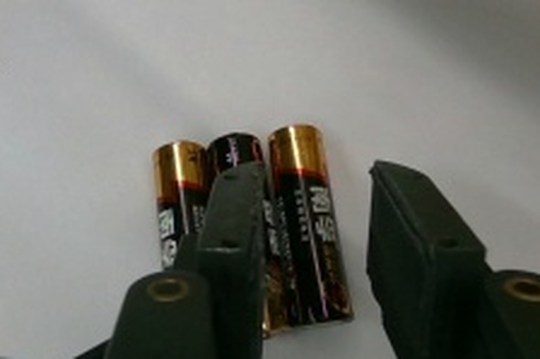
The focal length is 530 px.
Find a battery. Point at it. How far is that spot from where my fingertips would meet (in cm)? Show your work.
Where the fingertips would meet: at (314, 203), depth ~ 11.2 cm
Battery: at (304, 206), depth ~ 12.7 cm
Forward = object depth - fingertip depth = 12.7 - 11.2 = 1.5 cm
Right of the fingertips ~ -0.1 cm
Down from the fingertips ~ 0.1 cm
Straight-line distance = sqrt(forward**2 + right**2 + down**2) = sqrt(1.5**2 + (-0.1)**2 + 0.1**2) = 1.5 cm
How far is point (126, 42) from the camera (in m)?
0.16
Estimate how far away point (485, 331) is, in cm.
6.8
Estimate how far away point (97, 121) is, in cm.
14.8
